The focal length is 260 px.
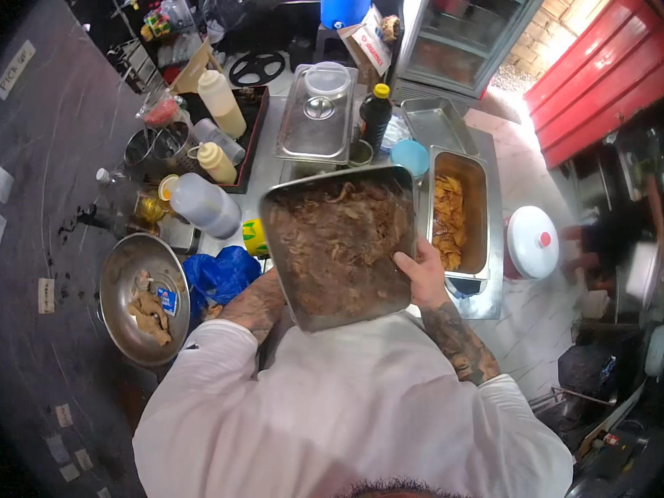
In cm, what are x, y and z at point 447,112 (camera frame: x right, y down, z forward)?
(38.5, -45.9, 70.3)

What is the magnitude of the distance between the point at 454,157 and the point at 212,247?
0.733m

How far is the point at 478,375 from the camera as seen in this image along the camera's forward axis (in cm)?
36.0

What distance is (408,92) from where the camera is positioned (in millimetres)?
1475

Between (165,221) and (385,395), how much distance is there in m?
0.777

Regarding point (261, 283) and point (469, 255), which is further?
point (469, 255)

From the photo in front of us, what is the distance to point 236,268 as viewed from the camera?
544 mm

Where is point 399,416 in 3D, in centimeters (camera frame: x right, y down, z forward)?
(6.9, 18.1, 22.3)

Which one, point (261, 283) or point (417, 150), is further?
point (417, 150)

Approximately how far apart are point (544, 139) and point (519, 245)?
1830 mm

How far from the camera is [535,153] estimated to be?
1.585 meters

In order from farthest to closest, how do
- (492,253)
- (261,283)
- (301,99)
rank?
(492,253), (301,99), (261,283)

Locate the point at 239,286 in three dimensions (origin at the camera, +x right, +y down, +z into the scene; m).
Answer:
(-0.208, 0.085, 0.539)

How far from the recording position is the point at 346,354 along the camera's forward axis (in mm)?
305

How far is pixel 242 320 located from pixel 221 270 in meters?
0.187

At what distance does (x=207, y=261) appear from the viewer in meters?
0.520

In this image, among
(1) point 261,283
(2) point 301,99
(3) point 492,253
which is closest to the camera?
(1) point 261,283

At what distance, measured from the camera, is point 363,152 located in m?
0.615

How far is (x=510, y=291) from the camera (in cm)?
144.0

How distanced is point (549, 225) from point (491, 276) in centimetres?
38.9

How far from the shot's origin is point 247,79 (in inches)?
62.93

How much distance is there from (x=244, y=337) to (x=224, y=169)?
16.75 inches
